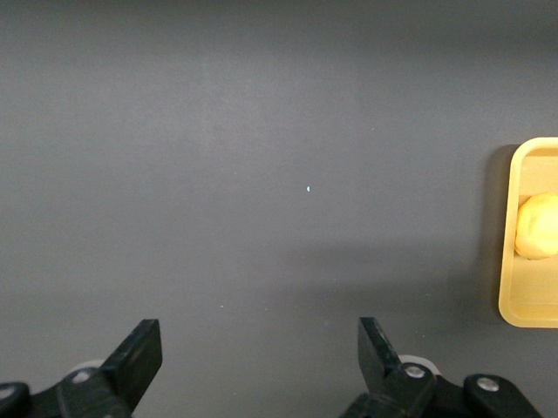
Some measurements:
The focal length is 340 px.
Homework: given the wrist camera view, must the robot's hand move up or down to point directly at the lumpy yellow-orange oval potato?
up
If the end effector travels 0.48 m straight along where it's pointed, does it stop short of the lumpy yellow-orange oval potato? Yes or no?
no
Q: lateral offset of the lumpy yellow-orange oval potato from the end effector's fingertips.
0.344 m right
